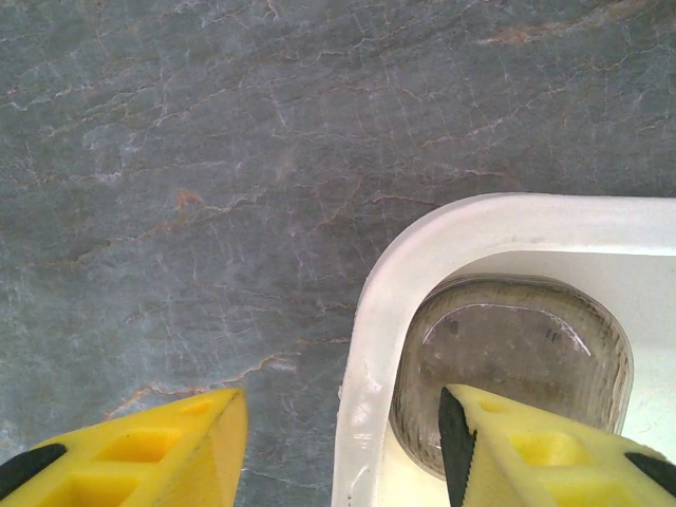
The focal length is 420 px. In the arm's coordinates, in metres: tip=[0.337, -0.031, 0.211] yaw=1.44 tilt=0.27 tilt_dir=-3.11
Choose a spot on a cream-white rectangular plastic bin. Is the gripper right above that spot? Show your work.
Cream-white rectangular plastic bin: at (608, 247)
Spot straight below the gripper: (342, 364)
Error right in the image: about 0.067 m
Error up in the image: about 0.033 m
Image right, in the arm's axes = (cos(yaw), sin(yaw)) = (cos(1.44), sin(1.44)) = (0.130, 0.991)
Image up, in the arm's axes = (-sin(yaw), cos(yaw)) = (-0.991, 0.130)
Move = error right * image right + error up * image up = 0.067 * (0.130, 0.991) + 0.033 * (-0.991, 0.130) = (-0.024, 0.071) m
Goal = tip + move = (0.337, -0.031) + (-0.024, 0.071) = (0.313, 0.040) m
Distance to move = sqrt((-0.024)^2 + 0.071^2) = 0.075 m
Lined up (within 0.02 m)? 0.075 >= 0.02, so no
